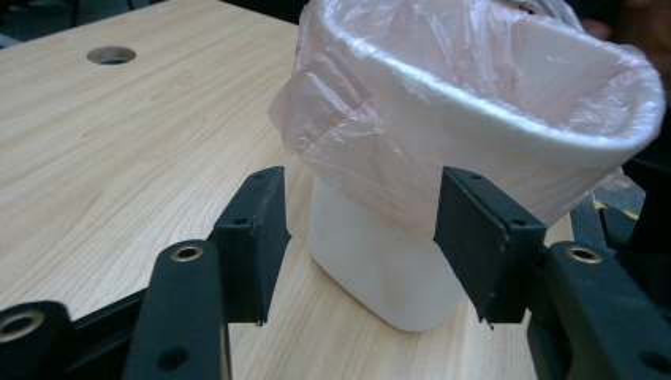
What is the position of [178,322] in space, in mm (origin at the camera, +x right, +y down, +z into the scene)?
(-25, 21, 54)

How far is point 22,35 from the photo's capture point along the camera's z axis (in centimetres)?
156.7

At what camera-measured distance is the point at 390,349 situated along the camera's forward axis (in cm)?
20.4

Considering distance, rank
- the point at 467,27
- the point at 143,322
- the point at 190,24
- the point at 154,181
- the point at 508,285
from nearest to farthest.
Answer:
1. the point at 143,322
2. the point at 508,285
3. the point at 467,27
4. the point at 154,181
5. the point at 190,24

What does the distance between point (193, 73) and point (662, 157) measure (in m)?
0.60

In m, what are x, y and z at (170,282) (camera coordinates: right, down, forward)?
(-0.031, 0.017, 0.063)

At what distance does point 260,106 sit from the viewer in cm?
36.6

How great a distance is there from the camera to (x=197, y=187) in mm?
270

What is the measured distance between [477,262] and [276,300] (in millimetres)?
156

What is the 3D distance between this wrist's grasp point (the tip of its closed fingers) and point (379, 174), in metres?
0.04

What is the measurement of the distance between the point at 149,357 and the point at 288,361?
0.521ft

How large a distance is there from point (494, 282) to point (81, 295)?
222 mm

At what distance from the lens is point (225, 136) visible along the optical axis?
1.052ft

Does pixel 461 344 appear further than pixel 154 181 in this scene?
No

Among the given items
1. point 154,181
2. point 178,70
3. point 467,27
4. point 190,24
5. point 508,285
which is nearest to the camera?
point 508,285

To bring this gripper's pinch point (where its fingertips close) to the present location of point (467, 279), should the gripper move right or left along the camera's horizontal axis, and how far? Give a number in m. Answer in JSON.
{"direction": "right", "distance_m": 0.025}

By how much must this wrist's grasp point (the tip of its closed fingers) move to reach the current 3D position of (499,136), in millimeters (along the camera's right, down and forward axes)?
(39, -18, -9)

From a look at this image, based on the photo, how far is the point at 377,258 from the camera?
7.36 inches

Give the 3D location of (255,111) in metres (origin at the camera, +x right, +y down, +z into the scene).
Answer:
(-0.084, -0.082, 0.358)

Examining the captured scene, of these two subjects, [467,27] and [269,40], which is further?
[269,40]

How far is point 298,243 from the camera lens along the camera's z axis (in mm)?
248

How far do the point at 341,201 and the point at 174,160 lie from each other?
17.3 centimetres

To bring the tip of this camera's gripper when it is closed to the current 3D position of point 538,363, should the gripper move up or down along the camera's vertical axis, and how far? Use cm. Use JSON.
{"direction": "down", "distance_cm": 3.2}

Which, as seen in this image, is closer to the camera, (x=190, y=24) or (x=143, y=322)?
(x=143, y=322)

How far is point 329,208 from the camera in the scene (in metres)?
0.20

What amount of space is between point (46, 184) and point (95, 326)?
0.25 metres

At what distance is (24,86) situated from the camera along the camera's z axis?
12.86 inches
